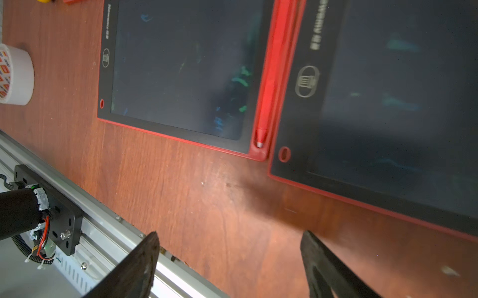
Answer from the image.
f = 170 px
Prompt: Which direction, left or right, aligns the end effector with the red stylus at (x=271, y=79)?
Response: right

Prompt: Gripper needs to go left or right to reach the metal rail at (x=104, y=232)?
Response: left

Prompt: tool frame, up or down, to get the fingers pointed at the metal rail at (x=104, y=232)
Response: down

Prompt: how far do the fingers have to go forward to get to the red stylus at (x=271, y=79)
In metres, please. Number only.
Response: 0.076

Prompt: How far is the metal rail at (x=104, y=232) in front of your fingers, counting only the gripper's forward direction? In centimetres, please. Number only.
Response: 9.0

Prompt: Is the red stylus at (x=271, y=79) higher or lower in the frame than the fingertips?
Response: higher

